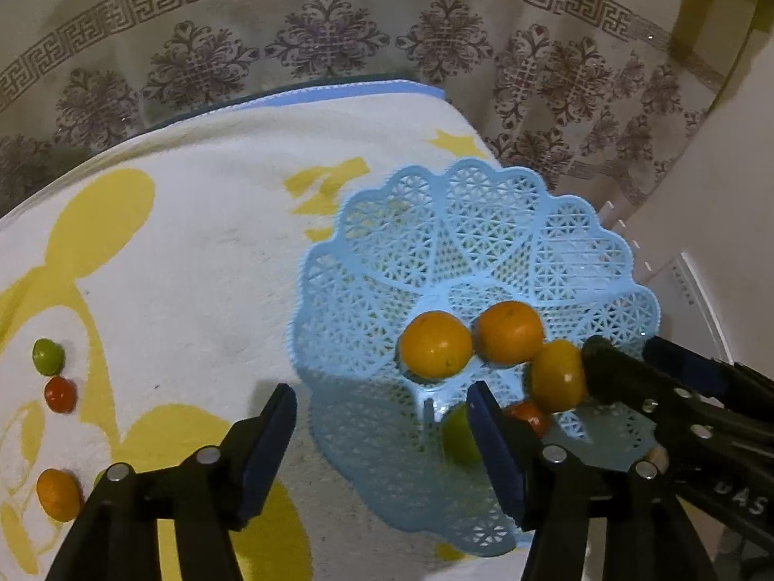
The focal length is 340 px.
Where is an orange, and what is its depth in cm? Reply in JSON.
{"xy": [434, 344], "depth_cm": 16.3}
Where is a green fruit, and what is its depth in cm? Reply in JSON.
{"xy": [458, 442], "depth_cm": 15.3}
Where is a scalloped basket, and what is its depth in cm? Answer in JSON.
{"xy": [473, 236], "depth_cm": 21.5}
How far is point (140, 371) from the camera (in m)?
0.180
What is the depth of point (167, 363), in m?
0.184
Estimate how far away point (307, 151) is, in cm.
25.1
